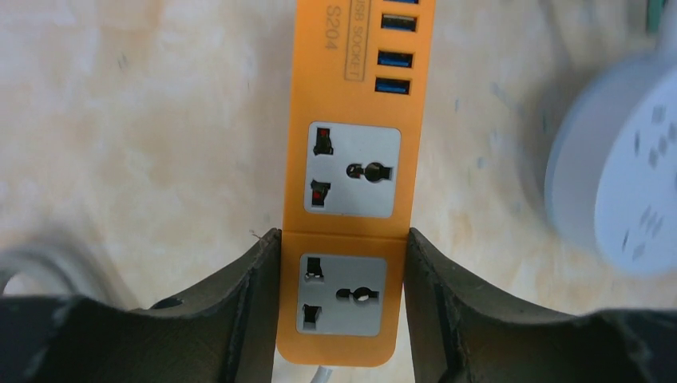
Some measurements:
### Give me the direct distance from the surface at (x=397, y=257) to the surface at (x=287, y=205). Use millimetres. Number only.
46

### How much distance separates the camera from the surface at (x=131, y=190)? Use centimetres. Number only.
18

